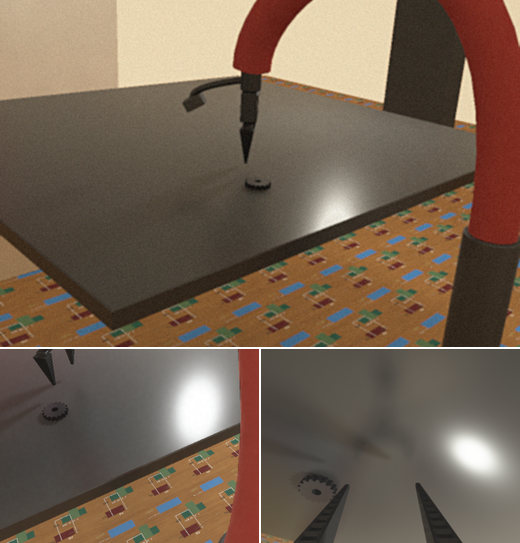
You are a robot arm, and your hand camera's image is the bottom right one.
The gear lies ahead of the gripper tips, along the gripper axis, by 15 mm.
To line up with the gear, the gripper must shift left.
